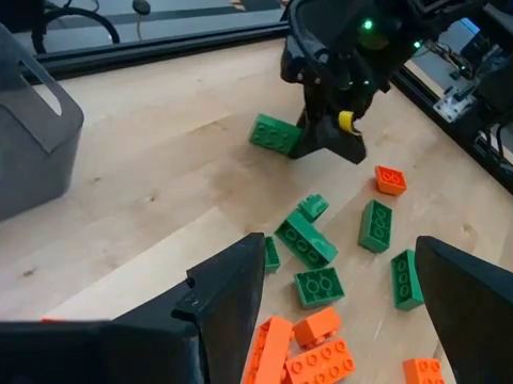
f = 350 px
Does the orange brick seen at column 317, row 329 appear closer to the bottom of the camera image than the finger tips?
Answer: yes
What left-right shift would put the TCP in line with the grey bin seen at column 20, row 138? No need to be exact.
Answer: left by 27 cm
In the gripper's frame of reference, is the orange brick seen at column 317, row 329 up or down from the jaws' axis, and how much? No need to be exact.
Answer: down by 16 cm
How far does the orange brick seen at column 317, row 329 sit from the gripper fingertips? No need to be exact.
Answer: 22 cm
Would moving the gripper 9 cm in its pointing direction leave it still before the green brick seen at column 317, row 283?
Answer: yes
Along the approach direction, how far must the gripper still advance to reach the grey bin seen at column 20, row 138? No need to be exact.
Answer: 21 cm
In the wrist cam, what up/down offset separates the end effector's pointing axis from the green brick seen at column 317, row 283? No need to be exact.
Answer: down by 15 cm
